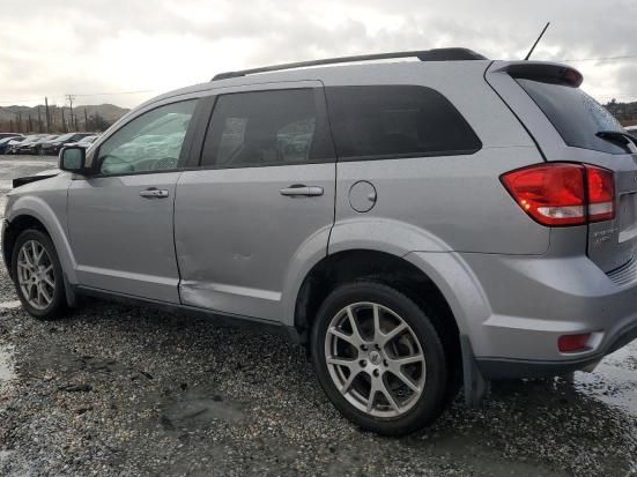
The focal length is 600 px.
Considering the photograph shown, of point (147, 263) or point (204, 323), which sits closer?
point (147, 263)

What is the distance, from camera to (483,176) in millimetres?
2614

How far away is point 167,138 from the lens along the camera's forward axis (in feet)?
13.1

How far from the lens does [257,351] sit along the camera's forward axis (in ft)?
13.7

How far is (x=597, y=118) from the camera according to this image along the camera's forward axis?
3065mm

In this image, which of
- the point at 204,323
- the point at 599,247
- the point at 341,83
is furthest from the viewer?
the point at 204,323

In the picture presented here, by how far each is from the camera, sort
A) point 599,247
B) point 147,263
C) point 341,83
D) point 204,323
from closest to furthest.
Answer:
point 599,247, point 341,83, point 147,263, point 204,323

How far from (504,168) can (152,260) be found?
7.70ft

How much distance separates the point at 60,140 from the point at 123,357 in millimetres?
42314

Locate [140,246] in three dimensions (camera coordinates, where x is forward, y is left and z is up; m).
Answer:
(3.96, 1.17, -0.05)

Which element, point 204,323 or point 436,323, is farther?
point 204,323

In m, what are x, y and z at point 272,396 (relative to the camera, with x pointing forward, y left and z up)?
(3.47, 0.27, -0.92)

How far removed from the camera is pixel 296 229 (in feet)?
10.3

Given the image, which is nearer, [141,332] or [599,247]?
[599,247]

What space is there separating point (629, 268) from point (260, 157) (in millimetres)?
2012

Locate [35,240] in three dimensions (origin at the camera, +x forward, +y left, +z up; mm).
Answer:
(4837, 2270, -19)

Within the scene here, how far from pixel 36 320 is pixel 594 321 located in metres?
4.22

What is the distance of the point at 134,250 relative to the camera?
13.1ft

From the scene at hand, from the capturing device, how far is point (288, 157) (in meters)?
3.31

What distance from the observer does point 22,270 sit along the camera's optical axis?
5001 millimetres

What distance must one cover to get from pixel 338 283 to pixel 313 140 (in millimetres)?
774

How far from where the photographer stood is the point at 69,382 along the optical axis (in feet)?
12.0

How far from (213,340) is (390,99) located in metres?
2.30
